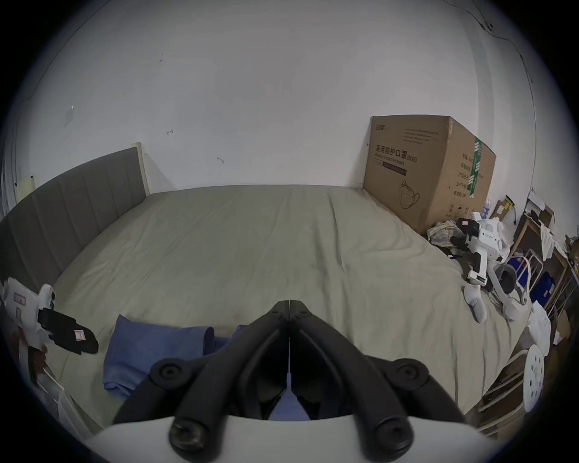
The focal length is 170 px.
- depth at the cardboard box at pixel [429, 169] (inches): 19
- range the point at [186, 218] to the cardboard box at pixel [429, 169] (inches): 39
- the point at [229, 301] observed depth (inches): 12
